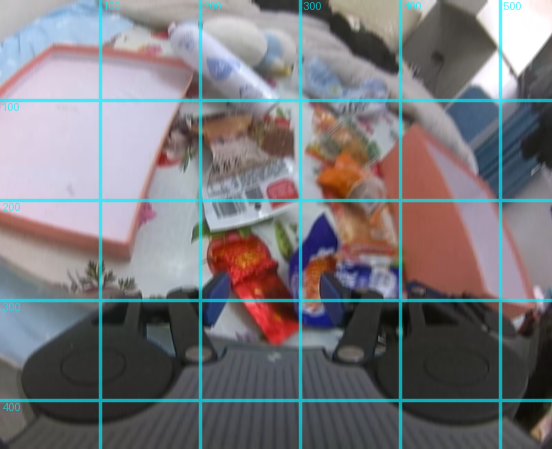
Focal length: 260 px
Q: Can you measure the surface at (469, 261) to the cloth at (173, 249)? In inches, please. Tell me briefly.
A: Around 12.9 inches, point to point.
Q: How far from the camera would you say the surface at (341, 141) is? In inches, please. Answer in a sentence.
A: It's about 17.1 inches away.
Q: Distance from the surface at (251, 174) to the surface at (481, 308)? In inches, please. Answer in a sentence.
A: The distance is about 11.0 inches.
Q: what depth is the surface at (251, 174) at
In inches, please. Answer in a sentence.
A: That's 11.3 inches.
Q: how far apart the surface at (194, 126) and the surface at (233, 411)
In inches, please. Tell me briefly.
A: 12.6 inches
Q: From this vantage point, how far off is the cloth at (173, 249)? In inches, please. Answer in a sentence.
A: The camera is 9.1 inches from the cloth at (173, 249).
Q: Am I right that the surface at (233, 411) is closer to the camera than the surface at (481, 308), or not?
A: Yes
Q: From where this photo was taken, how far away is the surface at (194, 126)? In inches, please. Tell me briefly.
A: Depth: 12.0 inches.
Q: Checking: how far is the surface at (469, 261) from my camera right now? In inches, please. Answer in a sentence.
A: I'd estimate 9.5 inches.
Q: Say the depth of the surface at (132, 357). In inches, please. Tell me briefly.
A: 2.0 inches, roughly.
